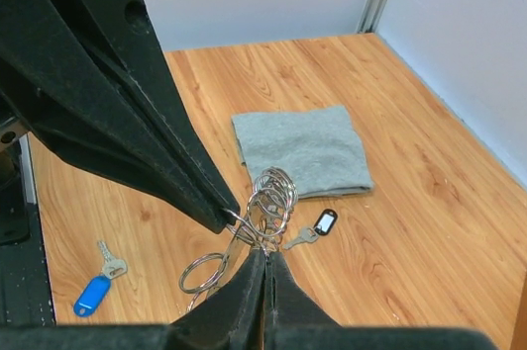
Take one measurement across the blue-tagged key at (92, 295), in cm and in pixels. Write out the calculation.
Actual size ≈ 4.6 cm
Edge pixels: (79, 315), (105, 277)
Size in pixels = sqrt((105 - 79)^2 + (315 - 277)^2) = 46 px
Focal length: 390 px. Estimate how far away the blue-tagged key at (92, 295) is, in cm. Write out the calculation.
Depth = focal length * actual size / size in pixels = 390 * 4.6 / 46 = 39.0 cm
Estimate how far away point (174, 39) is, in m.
0.74
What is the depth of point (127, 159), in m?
0.14
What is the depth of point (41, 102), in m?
0.13
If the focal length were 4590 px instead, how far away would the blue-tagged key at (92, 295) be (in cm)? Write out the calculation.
Depth = focal length * actual size / size in pixels = 4590 * 4.6 / 46 = 459.0 cm
